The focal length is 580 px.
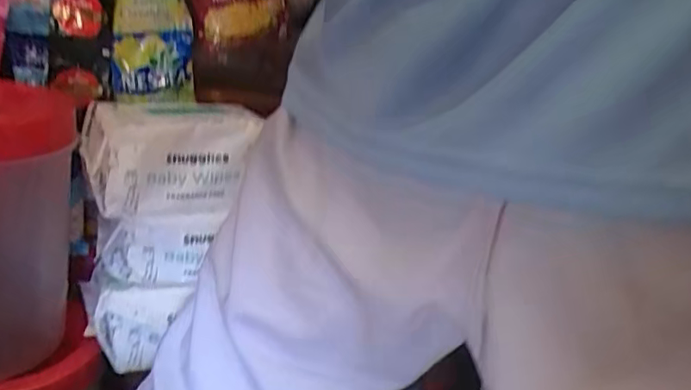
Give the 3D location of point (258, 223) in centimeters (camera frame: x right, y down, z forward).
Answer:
(-6.2, 2.0, 41.3)

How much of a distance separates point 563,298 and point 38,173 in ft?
1.36

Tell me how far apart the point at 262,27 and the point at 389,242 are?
45.4cm

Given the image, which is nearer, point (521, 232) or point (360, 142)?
point (521, 232)

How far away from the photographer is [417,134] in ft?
0.94

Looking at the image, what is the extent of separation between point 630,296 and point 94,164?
433mm

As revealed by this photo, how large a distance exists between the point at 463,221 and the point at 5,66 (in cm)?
49.8

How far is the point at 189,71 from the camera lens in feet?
2.13

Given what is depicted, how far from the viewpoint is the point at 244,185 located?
1.393 ft

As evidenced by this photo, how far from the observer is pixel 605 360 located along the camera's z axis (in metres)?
0.29

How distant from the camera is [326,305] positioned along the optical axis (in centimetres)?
37.3

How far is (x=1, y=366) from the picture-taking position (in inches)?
20.07

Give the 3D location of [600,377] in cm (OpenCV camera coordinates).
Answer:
(12.8, 9.1, 29.0)

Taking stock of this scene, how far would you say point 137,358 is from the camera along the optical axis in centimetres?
56.4

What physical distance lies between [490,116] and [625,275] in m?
0.09

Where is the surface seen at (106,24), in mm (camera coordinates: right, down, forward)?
(-235, -167, 569)

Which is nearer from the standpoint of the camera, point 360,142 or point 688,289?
point 688,289

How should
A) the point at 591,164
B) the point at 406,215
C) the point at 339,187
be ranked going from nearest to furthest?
the point at 591,164 → the point at 406,215 → the point at 339,187

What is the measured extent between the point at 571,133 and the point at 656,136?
32 mm

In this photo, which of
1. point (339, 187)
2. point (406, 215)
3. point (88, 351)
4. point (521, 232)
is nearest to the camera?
point (521, 232)

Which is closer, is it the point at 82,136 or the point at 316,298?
the point at 316,298

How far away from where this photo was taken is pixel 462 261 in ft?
0.99

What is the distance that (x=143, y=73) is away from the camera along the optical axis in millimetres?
614
